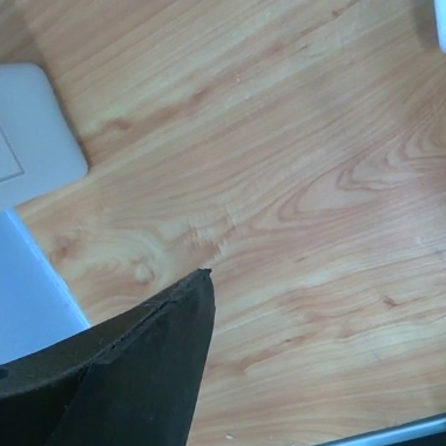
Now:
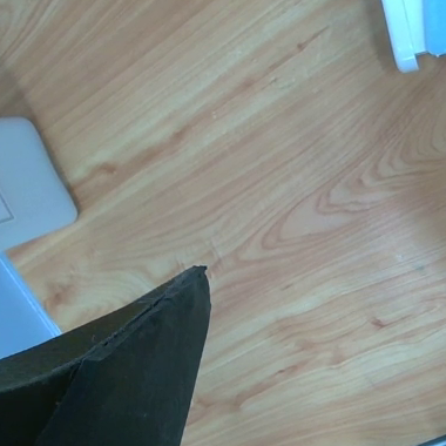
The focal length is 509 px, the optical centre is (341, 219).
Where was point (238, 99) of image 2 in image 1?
[265, 63]
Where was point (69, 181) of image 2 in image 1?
[80, 134]
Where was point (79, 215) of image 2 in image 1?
[89, 170]
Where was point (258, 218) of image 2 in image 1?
[277, 189]
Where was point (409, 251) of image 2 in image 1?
[428, 234]
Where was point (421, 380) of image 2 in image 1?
[428, 360]
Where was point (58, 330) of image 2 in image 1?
[63, 285]
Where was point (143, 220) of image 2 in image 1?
[157, 180]
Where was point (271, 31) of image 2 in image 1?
out of view
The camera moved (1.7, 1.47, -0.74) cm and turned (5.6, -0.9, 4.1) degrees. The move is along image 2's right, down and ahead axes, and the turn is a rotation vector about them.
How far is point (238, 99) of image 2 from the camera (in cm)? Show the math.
Same point in image 1: (265, 63)
Lens distortion: small
With the camera's turn undone = (265, 63) rotated by (-5.6, 0.9, -4.1) degrees = (266, 122)
Parallax in x = 266 - 238 = 28 px
Pixels from centre = 266 - 341 = -75 px
Depth = (focal length * move right - pixels from centre * move ahead) / parallax = (509 * 1.7 - (-75) * (-0.74)) / 28 = (865.3 - 55.5) / 28 = 809.8 / 28 = 28.9 cm
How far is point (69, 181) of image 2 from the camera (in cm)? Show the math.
Same point in image 1: (80, 134)
Lens distortion: small
With the camera's turn undone = (80, 134) rotated by (-5.6, 0.9, -4.1) degrees = (89, 203)
Parallax in y = 203 - 181 = 22 px
Pixels from centre = 203 - 219 = -16 px
Depth = (focal length * move down - pixels from centre * move ahead) / parallax = (509 * 1.47 - (-16) * (-0.74)) / 22 = (748.23 - 11.84) / 22 = 736.39 / 22 = 33.5 cm
